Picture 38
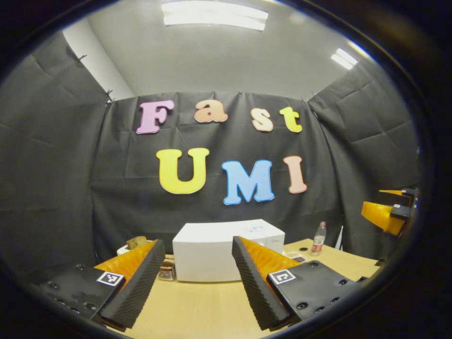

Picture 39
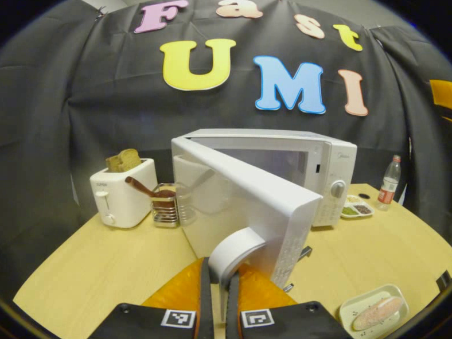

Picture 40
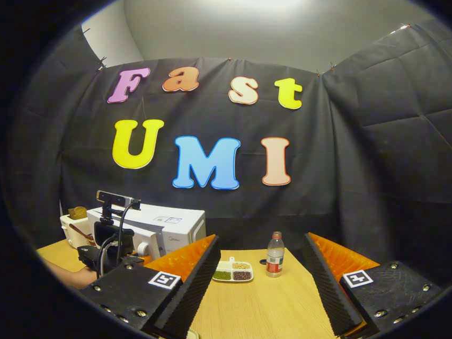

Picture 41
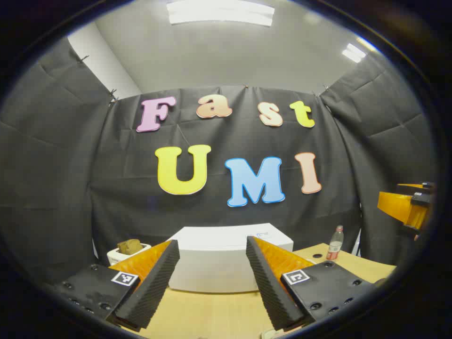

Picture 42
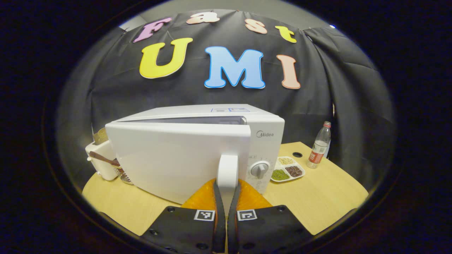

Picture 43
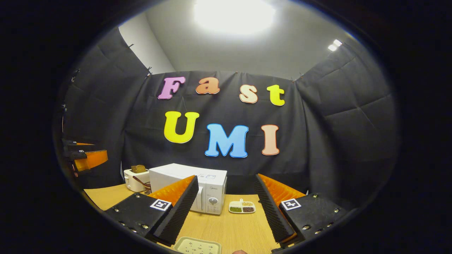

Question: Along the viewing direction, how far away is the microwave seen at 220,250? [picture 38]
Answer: ~18.9 inches

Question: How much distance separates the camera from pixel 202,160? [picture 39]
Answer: ~8.1 inches

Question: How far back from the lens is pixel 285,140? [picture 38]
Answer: ~46.1 inches

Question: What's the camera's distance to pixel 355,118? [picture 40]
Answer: ~24.0 inches

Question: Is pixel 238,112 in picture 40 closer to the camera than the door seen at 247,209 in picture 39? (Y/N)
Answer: N

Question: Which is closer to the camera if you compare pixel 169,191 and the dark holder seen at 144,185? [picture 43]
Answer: pixel 169,191

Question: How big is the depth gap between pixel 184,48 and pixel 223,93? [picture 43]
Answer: ~27.1 inches

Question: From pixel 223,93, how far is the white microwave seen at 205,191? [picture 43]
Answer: ~35.6 inches

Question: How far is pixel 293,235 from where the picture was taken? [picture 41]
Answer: ~31.2 inches

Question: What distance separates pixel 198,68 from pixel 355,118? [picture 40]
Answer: ~40.0 inches

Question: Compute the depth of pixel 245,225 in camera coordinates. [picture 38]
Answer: ~26.6 inches

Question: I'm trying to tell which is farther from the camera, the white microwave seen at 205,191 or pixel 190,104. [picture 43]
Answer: pixel 190,104

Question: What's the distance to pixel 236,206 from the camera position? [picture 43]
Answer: ~20.1 inches

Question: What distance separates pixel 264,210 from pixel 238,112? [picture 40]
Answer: ~24.1 inches

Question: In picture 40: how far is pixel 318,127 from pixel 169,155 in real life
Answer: ~32.9 inches

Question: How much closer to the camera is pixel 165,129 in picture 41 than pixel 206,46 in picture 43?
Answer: 26.7 inches

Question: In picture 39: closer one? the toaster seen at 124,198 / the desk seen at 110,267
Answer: the desk

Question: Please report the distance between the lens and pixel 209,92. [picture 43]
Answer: ~39.9 inches

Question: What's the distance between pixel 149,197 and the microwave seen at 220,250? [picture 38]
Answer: ~23.8 inches

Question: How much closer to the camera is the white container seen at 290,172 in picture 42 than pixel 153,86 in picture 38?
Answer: 74.6 inches

